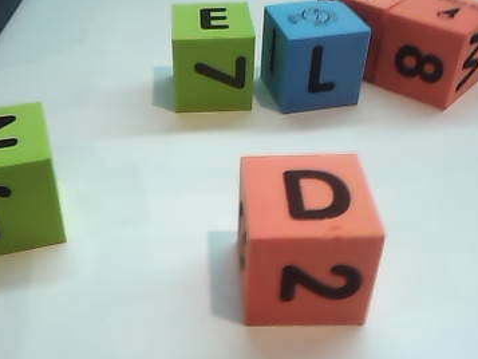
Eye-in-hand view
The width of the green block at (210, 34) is 4.8 cm.
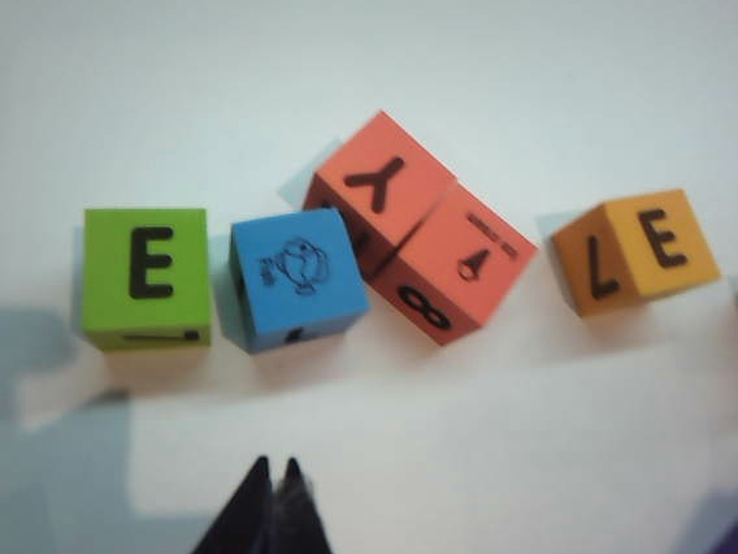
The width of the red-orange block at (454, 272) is 6.7 cm.
